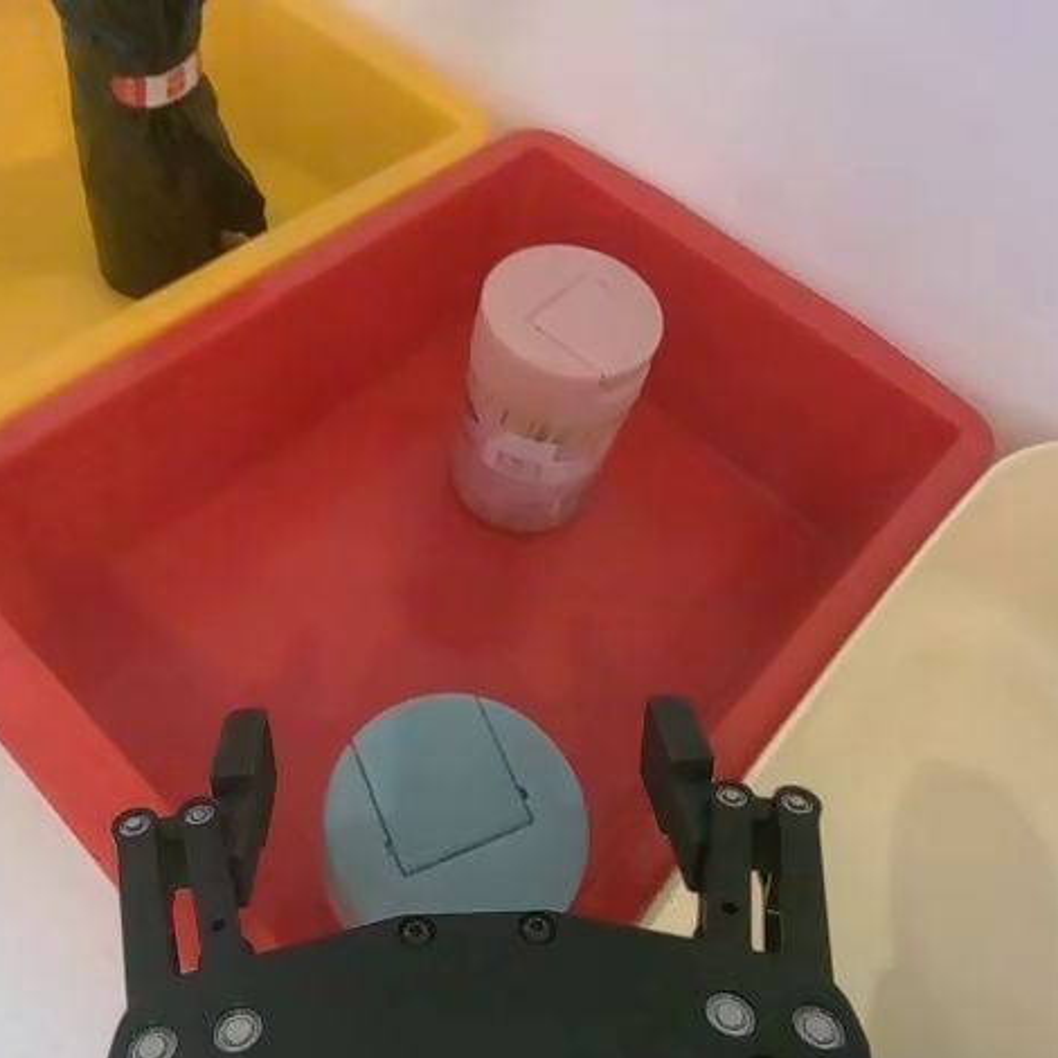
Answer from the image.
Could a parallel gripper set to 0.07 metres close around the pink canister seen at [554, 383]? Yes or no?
Yes.

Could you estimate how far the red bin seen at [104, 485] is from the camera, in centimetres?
Approximately 24.1 centimetres.

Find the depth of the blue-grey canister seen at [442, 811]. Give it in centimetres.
Approximately 16.3 centimetres.

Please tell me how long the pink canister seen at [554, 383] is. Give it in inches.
Approximately 3.4 inches.

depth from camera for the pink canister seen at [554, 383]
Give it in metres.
Approximately 0.226 metres.

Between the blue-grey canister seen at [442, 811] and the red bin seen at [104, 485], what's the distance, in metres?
Approximately 0.136 metres.

